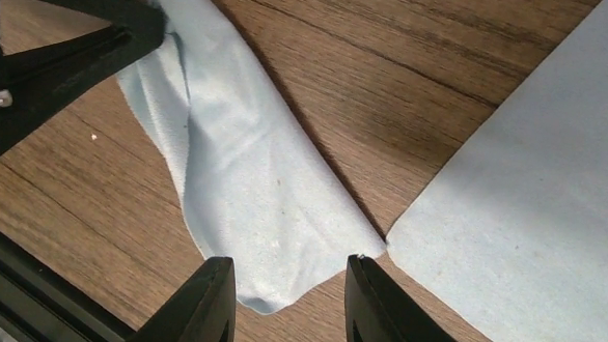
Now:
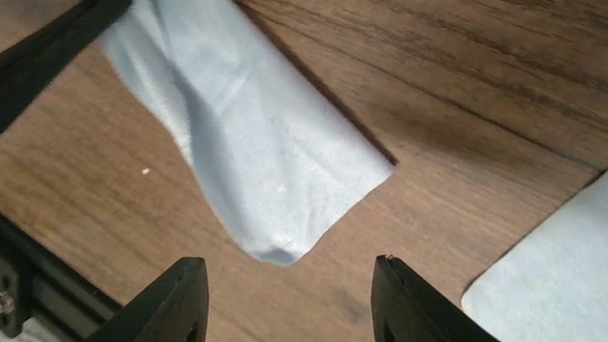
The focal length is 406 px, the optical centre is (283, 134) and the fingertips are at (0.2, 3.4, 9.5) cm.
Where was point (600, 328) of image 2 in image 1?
[503, 254]
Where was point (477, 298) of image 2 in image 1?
[399, 238]
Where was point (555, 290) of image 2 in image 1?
[465, 223]
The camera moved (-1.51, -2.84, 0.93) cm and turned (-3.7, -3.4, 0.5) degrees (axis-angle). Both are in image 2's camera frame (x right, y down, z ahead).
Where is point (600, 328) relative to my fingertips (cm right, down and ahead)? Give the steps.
Match in image 1: (503, 254)
Lens distortion: small
Corrected for the turn = (503, 254) rotated by (3.7, 3.4, -0.5) degrees = (532, 228)
Disparity in y = 228 - 328 = -100 px
Pixels from centre = 228 - 134 = 94 px
Depth = (focal length × move down - pixels from centre × move ahead) / disparity = (406 × (-2.84) - 94 × 0.93) / (-100) = (-1153.04 - 87.42) / (-100) = -1240.46 / (-100) = 12.4 cm
Right of the camera = (x - centre x) × depth / focal length = (600 - 283) × 12.4 / 406 = 9.7 cm
Down from the camera = (y - centre y) × depth / focal length = (328 - 134) × 12.4 / 406 = 5.9 cm
From the fingertips = (right, down, depth) - fingertips = (9.7, 5.9, 12.4) - (0.2, 3.4, 9.5) = (9.5, 2.5, 2.9) cm
Would the fingertips close on that exact spot? no
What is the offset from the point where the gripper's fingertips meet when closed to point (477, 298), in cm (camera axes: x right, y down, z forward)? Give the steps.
Match in image 1: (399, 238)
Lens distortion: small
Corrected for the turn = (399, 238) rotated by (3.7, 3.4, -0.5) degrees = (424, 211)
Disparity in y = 211 - 298 = -87 px
Pixels from centre = 211 - 134 = 77 px
Depth = (focal length × move down - pixels from centre × move ahead) / disparity = (406 × (-2.84) - 77 × 0.93) / (-87) = (-1153.04 - 71.61) / (-87) = -1224.65 / (-87) = 14.1 cm
Right of the camera = (x - centre x) × depth / focal length = (477 - 283) × 14.1 / 406 = 6.7 cm
Down from the camera = (y - centre y) × depth / focal length = (298 - 134) × 14.1 / 406 = 5.7 cm
From the fingertips = (right, down, depth) - fingertips = (6.7, 5.7, 14.1) - (0.2, 3.4, 9.5) = (6.5, 2.3, 4.6) cm
Would the fingertips close on that exact spot? no
